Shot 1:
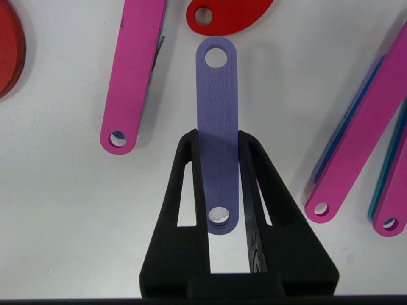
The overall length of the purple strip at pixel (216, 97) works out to 9.0 cm.
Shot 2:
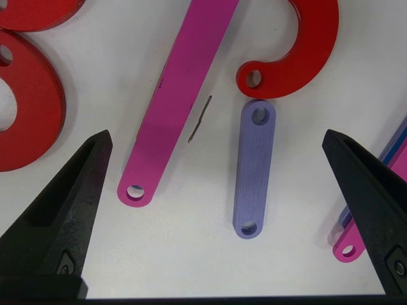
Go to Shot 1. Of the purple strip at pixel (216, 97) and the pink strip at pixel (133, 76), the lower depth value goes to the purple strip.
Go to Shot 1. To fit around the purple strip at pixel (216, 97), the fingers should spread 1.8 cm.
